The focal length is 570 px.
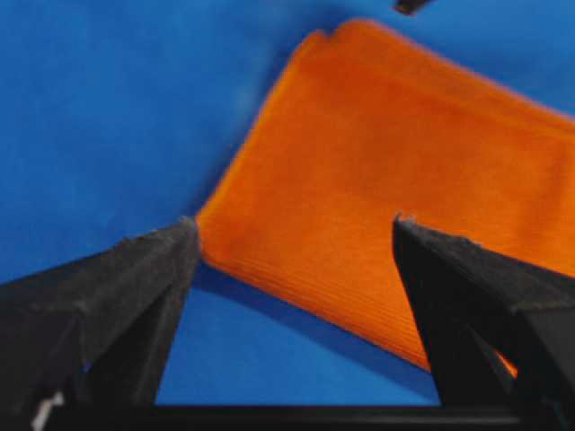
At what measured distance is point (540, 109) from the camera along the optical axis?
0.959 ft

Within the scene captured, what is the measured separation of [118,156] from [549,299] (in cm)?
22.1

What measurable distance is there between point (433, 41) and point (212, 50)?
0.122 metres

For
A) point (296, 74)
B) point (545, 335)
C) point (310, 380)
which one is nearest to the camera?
point (545, 335)

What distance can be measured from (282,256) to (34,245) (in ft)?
0.351

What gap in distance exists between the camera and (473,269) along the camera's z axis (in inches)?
4.00

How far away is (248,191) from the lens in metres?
0.259

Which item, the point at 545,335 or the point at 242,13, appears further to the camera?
the point at 242,13

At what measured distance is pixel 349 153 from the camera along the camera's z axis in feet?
0.899

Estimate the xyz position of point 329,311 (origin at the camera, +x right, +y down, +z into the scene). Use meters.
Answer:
(0.021, 0.041, 0.234)

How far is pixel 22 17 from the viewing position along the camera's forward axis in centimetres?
30.8

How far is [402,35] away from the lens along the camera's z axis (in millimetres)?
317

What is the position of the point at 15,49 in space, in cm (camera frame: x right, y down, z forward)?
(-13.7, -8.5, 29.7)

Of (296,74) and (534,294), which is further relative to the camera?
(296,74)

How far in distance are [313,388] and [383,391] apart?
28mm

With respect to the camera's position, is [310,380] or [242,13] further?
[242,13]

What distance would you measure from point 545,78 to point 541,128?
0.123ft

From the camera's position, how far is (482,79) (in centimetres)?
30.0

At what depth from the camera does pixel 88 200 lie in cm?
25.8

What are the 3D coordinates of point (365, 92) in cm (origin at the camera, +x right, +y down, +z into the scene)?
(4.5, -6.1, 29.0)

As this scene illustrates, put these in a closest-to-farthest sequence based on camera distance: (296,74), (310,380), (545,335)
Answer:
(545,335), (310,380), (296,74)

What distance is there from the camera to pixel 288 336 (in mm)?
236

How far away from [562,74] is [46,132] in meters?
0.271
